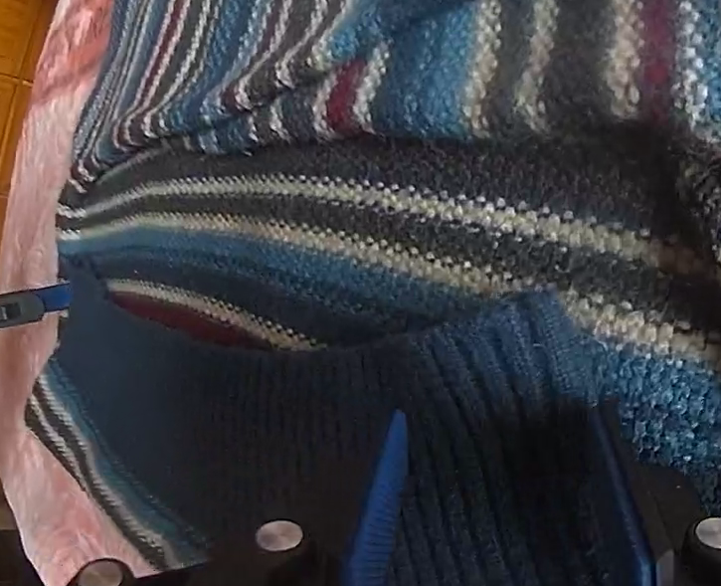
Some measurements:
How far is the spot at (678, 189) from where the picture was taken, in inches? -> 4.5 in.
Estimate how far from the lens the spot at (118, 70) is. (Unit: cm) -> Close to 38.8 cm.
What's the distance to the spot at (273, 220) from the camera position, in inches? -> It's roughly 9.3 in from the lens.
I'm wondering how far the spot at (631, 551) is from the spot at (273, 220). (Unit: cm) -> I'd say 18.7 cm.
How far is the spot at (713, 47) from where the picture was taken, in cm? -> Depth: 9.9 cm.
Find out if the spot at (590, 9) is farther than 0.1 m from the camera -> yes
